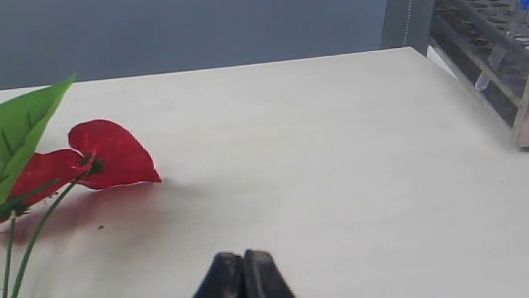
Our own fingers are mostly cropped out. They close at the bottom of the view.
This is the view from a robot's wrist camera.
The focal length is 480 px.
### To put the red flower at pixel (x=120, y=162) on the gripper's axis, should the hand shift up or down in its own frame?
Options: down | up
down

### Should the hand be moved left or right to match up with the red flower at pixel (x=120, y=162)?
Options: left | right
left

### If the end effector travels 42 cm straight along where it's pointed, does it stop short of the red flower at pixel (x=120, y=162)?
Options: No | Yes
No

